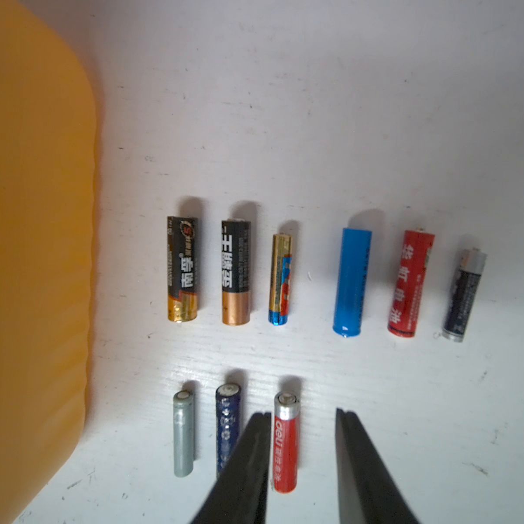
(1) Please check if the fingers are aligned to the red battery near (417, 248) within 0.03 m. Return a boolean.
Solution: false
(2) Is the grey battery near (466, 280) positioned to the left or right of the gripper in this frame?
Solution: right
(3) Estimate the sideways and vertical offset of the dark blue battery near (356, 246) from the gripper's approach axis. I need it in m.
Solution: right: 0.026; up: 0.033
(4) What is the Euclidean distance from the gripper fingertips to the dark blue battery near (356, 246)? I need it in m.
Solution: 0.074
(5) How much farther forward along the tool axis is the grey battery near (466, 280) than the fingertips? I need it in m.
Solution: 0.057
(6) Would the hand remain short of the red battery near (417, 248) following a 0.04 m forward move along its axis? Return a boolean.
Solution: true
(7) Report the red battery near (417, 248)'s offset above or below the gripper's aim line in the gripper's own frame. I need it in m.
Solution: up: 0.033
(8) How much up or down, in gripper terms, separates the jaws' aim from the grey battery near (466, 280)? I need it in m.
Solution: up: 0.018
